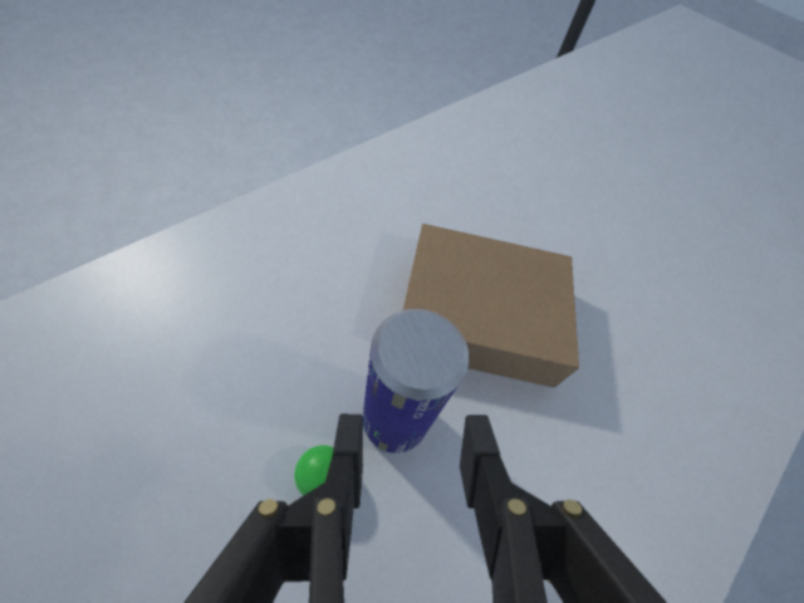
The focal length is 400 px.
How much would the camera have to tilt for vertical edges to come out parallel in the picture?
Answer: 57 deg.
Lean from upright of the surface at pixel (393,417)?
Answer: 0 deg.
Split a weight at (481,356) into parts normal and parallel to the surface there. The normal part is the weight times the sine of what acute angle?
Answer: 0 deg.
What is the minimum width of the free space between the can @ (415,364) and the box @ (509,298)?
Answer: 0.032 m.
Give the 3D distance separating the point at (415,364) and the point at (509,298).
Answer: 0.167 m.
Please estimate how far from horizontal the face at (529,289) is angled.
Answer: 0 deg.
